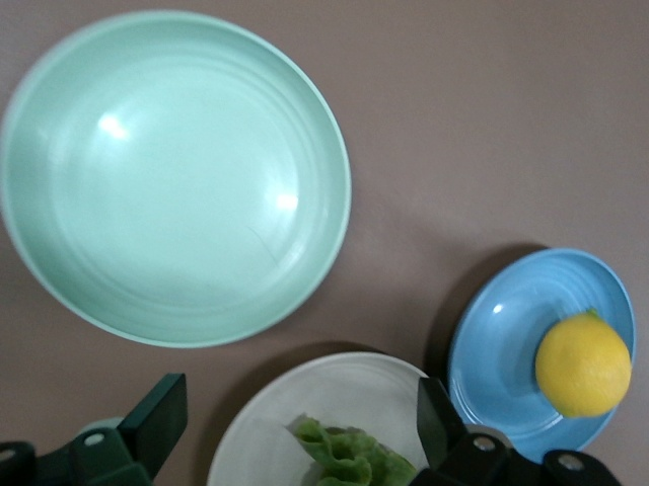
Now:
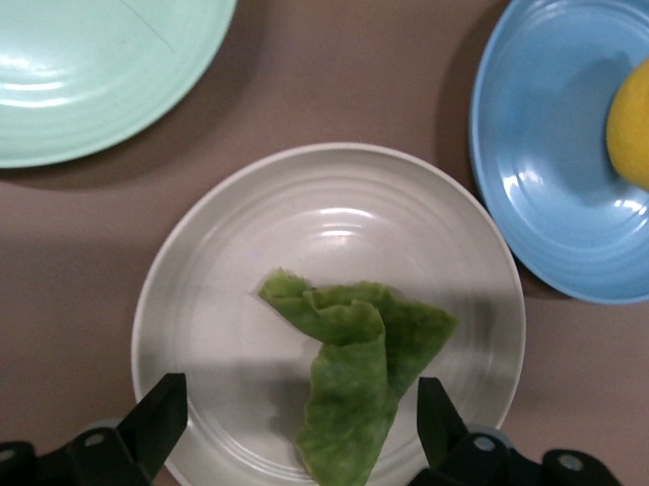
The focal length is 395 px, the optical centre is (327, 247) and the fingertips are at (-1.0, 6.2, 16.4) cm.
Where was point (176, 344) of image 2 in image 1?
[233, 457]
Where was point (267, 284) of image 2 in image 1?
[300, 426]
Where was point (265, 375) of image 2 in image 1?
[282, 483]
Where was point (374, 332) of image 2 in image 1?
[363, 475]
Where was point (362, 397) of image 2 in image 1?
out of view
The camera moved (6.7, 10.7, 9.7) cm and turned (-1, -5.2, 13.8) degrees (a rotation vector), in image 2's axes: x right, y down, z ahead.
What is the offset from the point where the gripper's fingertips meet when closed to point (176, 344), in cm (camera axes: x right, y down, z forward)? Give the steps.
Match in image 1: (233, 457)
Lens distortion: small
With the camera's turn undone = (233, 457) rotated by (1, 5.2, -13.8) degrees = (321, 458)
Disparity in x = 321 - 176 = 145 px
Pixels from centre = 321 - 327 = -6 px
Depth = (focal length * move right - pixels from centre * move ahead) / disparity = (395 * 6.7 - (-6) * 9.7) / 145 = (2646.5 - (-58.2)) / 145 = 2704.7 / 145 = 18.7 cm
Right of the camera = (x - centre x) * depth / focal length = (176 - 327) * 18.7 / 395 = -7.1 cm
Down from the camera = (y - centre y) * depth / focal length = (344 - 247) * 18.7 / 395 = 4.6 cm
Offset = (right, down, depth) - fingertips = (-7.1, 4.6, 18.7) - (-1.0, 6.2, 16.4) = (-6.1, -1.6, 2.3) cm
Would closing now pinch that exact spot? no
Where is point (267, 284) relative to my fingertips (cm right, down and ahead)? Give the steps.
Match in image 1: (300, 426)
Lens distortion: small
With the camera's turn undone = (300, 426) rotated by (1, 5.2, -13.8) degrees = (378, 415)
Disparity in y = 415 - 284 = 131 px
Pixels from centre = 415 - 247 = 168 px
Depth = (focal length * move down - pixels from centre * move ahead) / disparity = (395 * 10.7 - 168 * 9.7) / 131 = (4226.5 - 1629.6) / 131 = 2596.9 / 131 = 19.8 cm
Right of the camera = (x - centre x) * depth / focal length = (267 - 327) * 19.8 / 395 = -3.0 cm
Down from the camera = (y - centre y) * depth / focal length = (284 - 247) * 19.8 / 395 = 1.9 cm
Offset = (right, down, depth) - fingertips = (-3.0, 1.9, 19.8) - (-1.0, 6.2, 16.4) = (-2.0, -4.3, 3.4) cm
Would closing now pinch that exact spot? no
